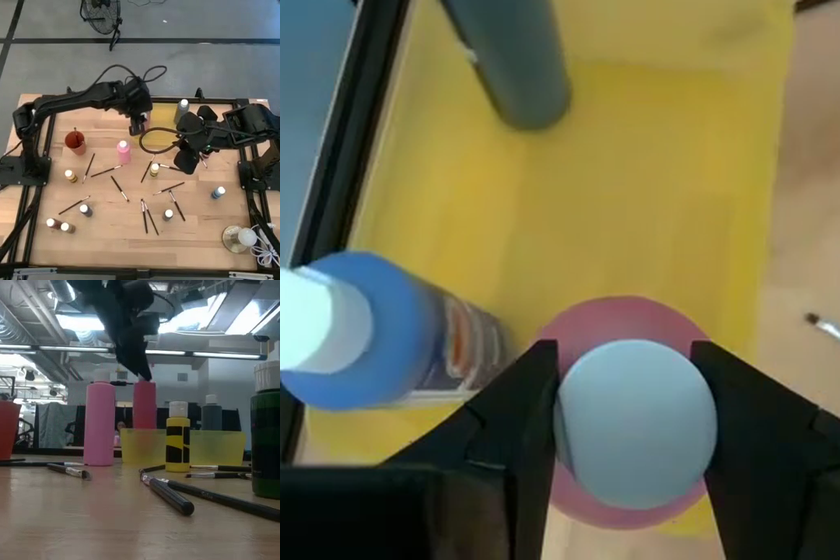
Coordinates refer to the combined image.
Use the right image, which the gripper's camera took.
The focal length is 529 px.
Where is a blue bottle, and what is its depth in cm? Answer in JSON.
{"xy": [334, 341], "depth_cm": 14.0}
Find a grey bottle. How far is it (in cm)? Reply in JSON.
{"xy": [512, 47], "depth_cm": 24.4}
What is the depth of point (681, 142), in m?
0.308
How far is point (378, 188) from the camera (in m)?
0.324
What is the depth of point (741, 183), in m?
0.298
